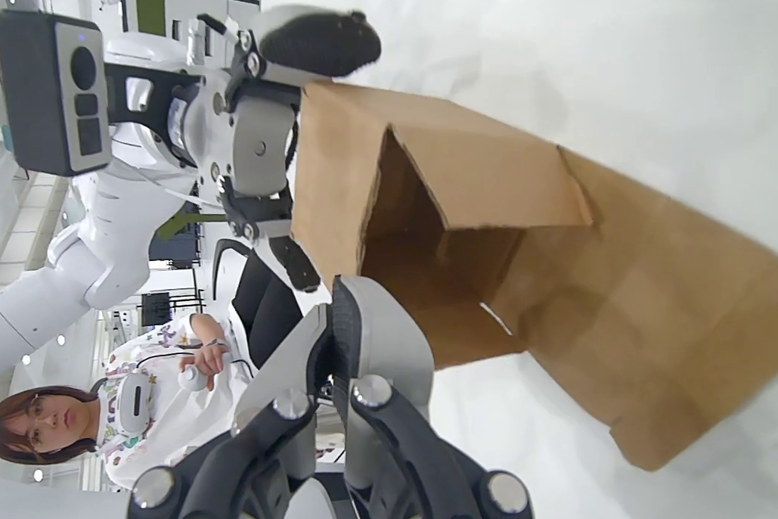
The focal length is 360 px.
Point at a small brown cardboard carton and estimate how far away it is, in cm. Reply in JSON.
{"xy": [509, 243], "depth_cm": 16.9}
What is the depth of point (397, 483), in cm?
7.3
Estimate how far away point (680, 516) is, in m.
0.111
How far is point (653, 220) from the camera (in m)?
0.113
